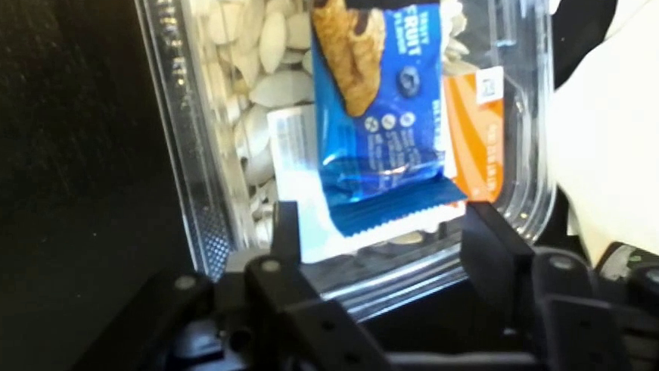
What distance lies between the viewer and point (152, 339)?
0.096m

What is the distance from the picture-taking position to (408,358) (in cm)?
10.0

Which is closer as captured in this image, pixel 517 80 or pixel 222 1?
pixel 222 1

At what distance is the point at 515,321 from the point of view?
0.458ft

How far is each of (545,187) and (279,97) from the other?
11.0 cm

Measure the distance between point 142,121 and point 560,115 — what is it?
221mm

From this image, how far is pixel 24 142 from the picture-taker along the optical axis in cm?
19.0

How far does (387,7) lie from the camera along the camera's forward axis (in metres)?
0.160

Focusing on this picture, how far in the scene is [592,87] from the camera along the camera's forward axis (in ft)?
1.041

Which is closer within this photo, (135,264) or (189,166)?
(189,166)

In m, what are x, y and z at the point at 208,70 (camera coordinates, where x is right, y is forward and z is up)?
(-0.039, 0.173, 0.037)

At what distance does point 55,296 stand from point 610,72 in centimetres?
30.4

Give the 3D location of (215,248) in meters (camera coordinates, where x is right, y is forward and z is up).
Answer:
(-0.035, 0.167, -0.019)

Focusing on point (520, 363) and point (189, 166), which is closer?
point (520, 363)

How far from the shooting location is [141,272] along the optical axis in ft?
0.721

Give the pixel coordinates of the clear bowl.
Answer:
[182, 82]

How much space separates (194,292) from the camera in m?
0.110
